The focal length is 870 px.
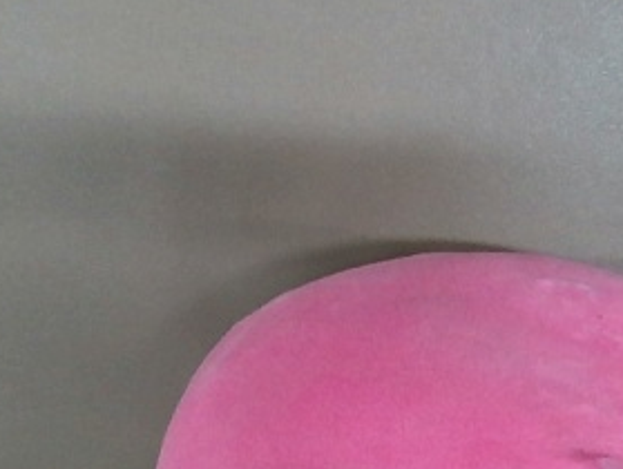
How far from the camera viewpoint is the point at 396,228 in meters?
0.287

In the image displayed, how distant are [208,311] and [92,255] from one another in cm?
4.3

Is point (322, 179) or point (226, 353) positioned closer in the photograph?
point (226, 353)

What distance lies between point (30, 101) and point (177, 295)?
0.255 ft

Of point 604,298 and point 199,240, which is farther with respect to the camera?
point 199,240

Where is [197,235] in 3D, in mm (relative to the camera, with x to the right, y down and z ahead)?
(-37, 1, 300)

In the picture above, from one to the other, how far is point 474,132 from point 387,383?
0.112 m

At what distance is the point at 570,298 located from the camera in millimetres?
210

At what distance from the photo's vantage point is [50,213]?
308 mm

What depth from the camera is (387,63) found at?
279 millimetres

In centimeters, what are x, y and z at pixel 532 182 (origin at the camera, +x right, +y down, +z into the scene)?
(7.2, -1.7, 27.6)

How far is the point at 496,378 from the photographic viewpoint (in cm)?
18.8

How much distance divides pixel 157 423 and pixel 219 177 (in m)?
0.090

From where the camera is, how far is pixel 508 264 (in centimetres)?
22.7

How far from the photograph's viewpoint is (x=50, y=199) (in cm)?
30.7

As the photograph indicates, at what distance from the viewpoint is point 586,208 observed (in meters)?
0.274

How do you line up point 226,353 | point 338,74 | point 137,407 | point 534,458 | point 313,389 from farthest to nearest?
point 137,407 > point 338,74 > point 226,353 > point 313,389 > point 534,458

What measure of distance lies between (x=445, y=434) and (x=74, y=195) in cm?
17.2

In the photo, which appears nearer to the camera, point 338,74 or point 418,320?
point 418,320

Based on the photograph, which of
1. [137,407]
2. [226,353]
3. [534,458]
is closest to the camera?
[534,458]

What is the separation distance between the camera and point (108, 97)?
11.74 inches

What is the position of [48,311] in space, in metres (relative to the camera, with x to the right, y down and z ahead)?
(-0.088, 0.027, 0.314)

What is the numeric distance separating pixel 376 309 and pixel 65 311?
14.0 cm
